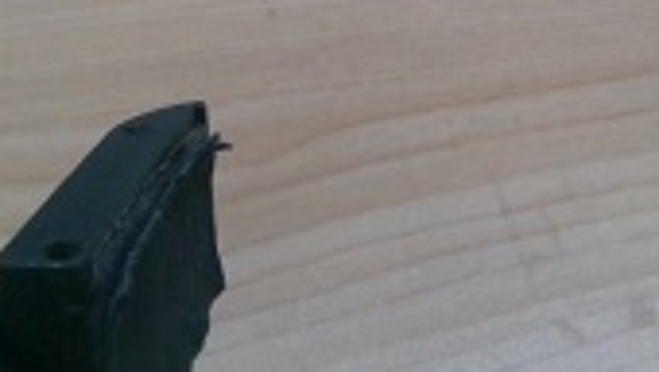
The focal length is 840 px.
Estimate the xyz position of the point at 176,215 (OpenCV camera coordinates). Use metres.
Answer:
(-0.015, 0.003, 0.086)

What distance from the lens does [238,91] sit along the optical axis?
0.199 m

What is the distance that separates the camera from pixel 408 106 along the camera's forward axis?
198 millimetres

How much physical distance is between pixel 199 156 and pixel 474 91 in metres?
0.122

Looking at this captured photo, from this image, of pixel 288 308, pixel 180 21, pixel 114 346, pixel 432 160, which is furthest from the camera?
pixel 180 21

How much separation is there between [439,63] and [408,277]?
59mm

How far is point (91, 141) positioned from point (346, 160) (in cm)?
5.7

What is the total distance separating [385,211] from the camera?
0.182 m

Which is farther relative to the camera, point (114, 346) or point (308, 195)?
point (308, 195)

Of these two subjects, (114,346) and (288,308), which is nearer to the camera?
(114,346)

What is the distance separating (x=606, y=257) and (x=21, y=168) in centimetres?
12.7

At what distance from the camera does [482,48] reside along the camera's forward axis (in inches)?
8.24

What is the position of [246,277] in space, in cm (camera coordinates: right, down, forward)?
(-1.6, 1.8, 17.3)

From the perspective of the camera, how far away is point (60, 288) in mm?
70

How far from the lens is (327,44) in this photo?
0.208m

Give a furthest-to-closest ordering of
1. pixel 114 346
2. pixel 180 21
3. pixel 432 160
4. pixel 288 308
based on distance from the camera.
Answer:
pixel 180 21 → pixel 432 160 → pixel 288 308 → pixel 114 346

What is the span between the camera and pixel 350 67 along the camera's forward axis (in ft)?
0.669

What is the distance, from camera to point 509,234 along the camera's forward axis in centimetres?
18.0

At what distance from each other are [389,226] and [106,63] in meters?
0.078

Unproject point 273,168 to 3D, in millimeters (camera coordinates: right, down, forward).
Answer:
(-12, -4, 187)

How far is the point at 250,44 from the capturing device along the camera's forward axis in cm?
20.7

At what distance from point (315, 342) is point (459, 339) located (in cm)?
2.8
